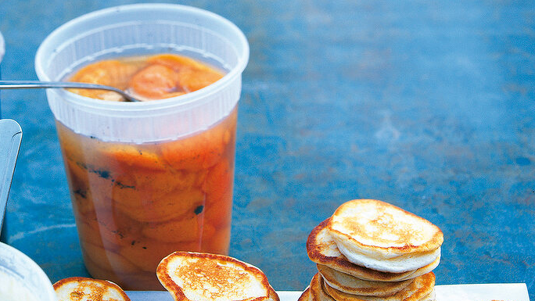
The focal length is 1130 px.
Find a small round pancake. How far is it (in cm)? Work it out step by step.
Position in the image: (342, 265)
Edge pixels: (306, 244), (433, 268)
Apparent size = √((433 - 306)² + (268 - 244)²) = 129 px
Real size ≈ 6.4 cm
Depth = focal length · real size / apparent size = 1130 · 6.4 / 129 = 56.1 cm
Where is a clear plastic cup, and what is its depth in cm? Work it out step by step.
Position in the image: (146, 141)
Edge pixels: (146, 4), (146, 288)
Apparent size = 288 - 4 = 284 px
Real size ≈ 15.5 cm
Depth = focal length · real size / apparent size = 1130 · 15.5 / 284 = 61.7 cm
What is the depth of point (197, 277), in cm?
56.4
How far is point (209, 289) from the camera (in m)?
0.557
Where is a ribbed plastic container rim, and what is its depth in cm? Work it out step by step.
Position in the image: (142, 41)
Edge pixels: (37, 76), (245, 63)
Apparent size = √((245 - 37)² + (76 - 63)²) = 208 px
Real size ≈ 12.0 cm
Depth = focal length · real size / apparent size = 1130 · 12.0 / 208 = 65.2 cm
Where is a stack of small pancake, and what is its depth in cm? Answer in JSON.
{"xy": [371, 287], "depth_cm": 54.4}
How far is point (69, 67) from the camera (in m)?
0.665
